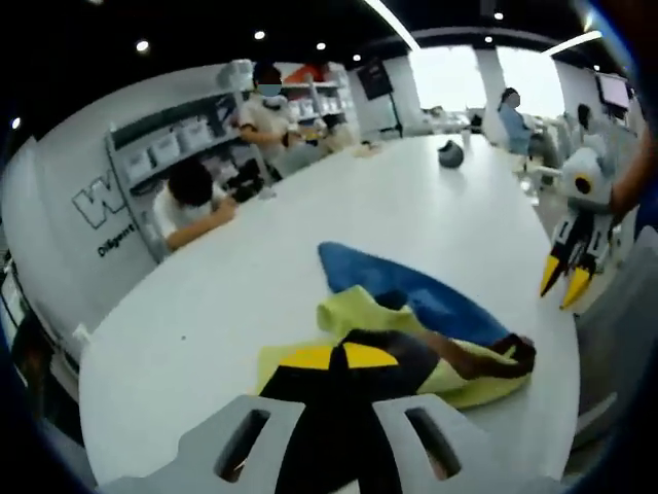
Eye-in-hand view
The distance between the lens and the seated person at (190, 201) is ninety centimetres.
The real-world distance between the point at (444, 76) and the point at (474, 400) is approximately five hundred sixty-two centimetres.
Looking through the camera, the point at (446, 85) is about three hundred forty-one centimetres away.
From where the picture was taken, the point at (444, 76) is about three hundred thirty centimetres away.
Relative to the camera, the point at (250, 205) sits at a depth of one hundred two centimetres.
